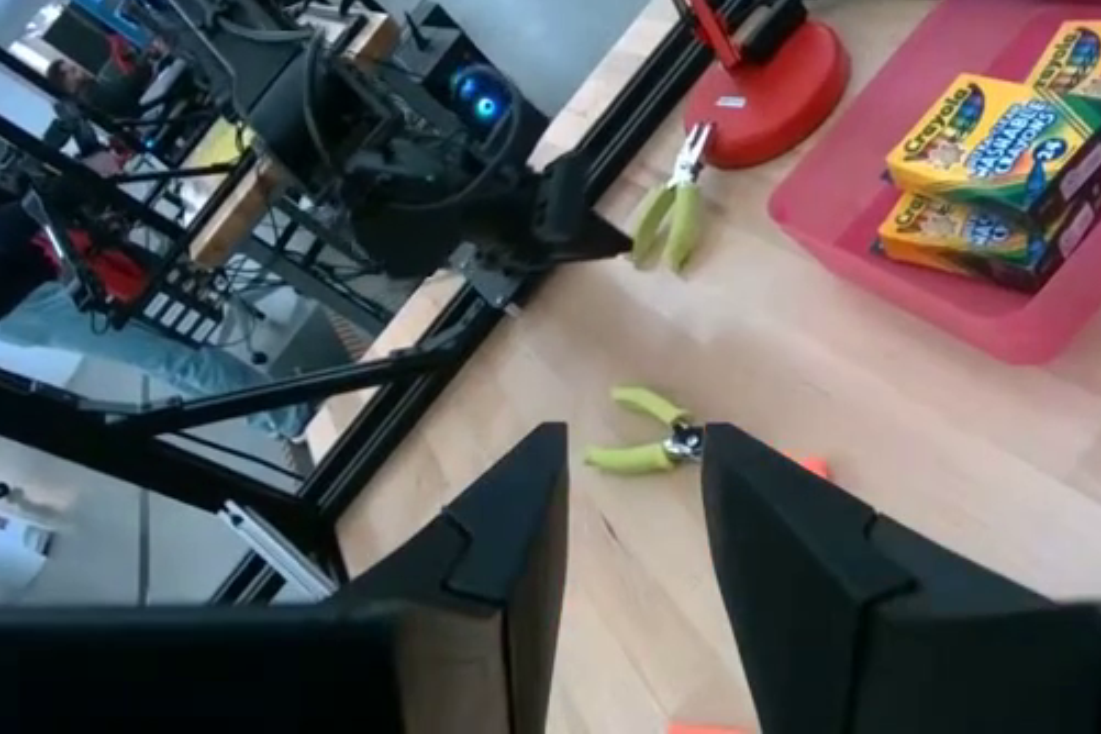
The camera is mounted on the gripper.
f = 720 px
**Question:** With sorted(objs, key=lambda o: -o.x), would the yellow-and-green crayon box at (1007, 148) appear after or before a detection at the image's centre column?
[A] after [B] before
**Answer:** B

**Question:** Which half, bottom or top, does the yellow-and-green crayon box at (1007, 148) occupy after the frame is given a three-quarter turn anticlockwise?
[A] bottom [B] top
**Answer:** A

